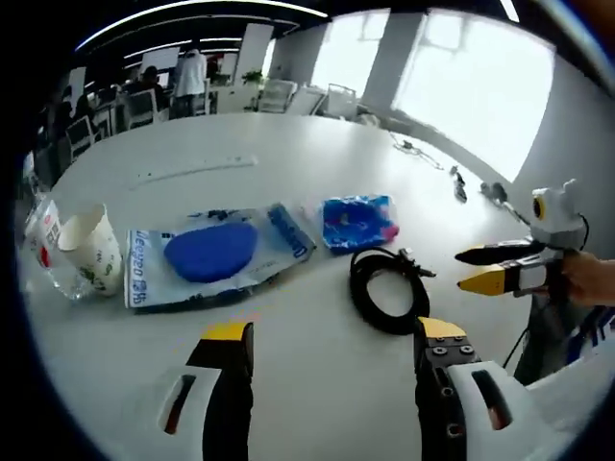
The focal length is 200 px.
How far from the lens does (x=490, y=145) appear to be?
135.1 cm

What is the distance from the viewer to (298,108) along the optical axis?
52.22 inches

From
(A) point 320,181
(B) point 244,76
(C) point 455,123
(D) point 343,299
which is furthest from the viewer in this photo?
(B) point 244,76

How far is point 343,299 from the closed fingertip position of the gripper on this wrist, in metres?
0.085

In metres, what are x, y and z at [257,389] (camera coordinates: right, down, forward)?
(-0.054, 0.119, 0.119)

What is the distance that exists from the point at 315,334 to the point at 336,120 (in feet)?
3.588

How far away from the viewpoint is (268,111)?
2.544 metres

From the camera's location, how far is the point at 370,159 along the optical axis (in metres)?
0.572

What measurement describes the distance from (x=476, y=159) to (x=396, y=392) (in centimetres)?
213.9

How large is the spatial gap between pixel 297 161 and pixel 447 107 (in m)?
2.205

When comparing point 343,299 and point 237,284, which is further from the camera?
point 343,299

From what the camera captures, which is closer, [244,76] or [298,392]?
[298,392]

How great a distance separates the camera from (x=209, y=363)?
6.3 centimetres

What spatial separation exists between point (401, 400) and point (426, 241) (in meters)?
0.261

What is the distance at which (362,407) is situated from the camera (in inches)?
4.87

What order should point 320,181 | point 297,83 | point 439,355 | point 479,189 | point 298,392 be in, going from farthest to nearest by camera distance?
point 297,83, point 479,189, point 320,181, point 298,392, point 439,355

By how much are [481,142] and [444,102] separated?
63.0cm

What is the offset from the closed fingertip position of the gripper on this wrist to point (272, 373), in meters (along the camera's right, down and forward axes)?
(-0.041, 0.059, 0.009)

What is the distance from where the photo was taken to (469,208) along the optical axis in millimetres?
543

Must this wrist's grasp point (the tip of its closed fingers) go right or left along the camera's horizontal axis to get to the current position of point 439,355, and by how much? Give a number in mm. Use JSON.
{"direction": "right", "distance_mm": 51}

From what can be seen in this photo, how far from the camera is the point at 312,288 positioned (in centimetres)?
20.6

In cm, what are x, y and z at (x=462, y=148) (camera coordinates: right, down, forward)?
(137.0, -89.1, 158.7)

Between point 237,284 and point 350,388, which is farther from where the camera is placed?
point 237,284

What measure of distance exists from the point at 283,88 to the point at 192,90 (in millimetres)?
1366

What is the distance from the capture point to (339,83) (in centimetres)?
284.3

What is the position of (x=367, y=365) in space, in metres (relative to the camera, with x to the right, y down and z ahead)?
(0.037, 0.117, 0.156)

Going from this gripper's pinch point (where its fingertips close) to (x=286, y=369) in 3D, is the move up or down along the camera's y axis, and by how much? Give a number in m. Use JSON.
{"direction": "down", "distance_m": 0.058}
